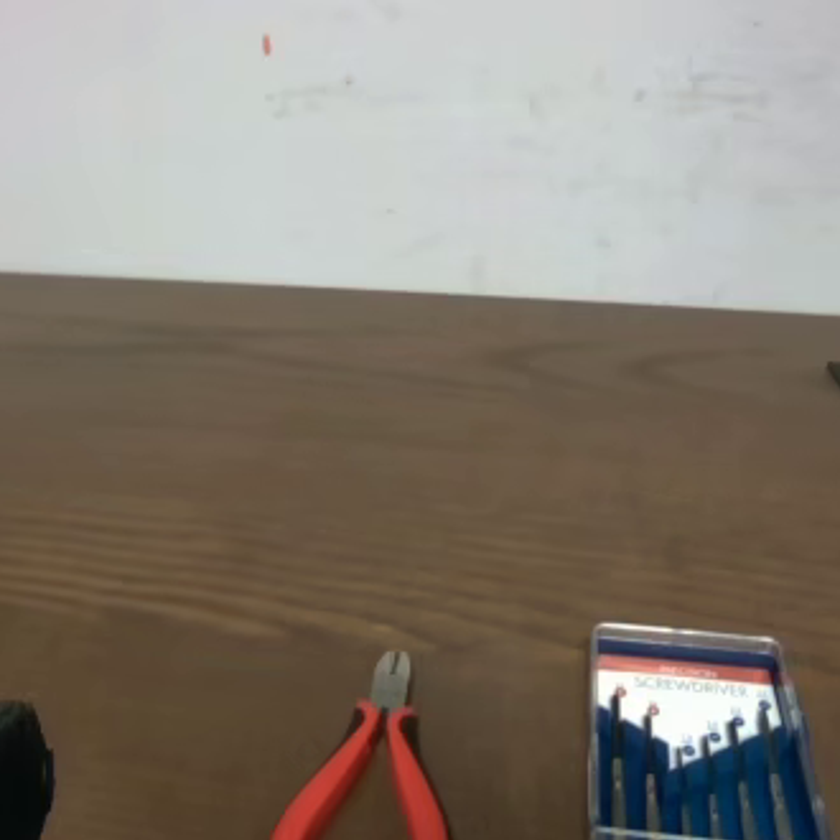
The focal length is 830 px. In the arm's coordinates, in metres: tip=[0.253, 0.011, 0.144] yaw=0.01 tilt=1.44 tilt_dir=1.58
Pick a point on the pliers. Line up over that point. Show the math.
Pliers: pixel (383, 711)
Where the gripper would land: below the image
Gap right in the image ≈ -0.022 m
Gap up in the image ≈ 0.129 m
Image right, in the arm's axes = (cos(yaw), sin(yaw)) = (cos(0.01), sin(0.01)) = (1.000, 0.010)
Image up, in the arm's axes = (-sin(yaw), cos(yaw)) = (-0.010, 1.000)
Move = gap right * image right + gap up * image up = -0.022 * (1.000, 0.010) + 0.129 * (-0.010, 1.000) = (-0.023, 0.129) m
Target = tip + move = (0.253, 0.011) + (-0.023, 0.129) = (0.230, 0.140) m
Distance to move = sqrt((-0.023)^2 + 0.129^2) = 0.131 m
Lined up already (within 0.02 m)? 0.131 >= 0.02, so no
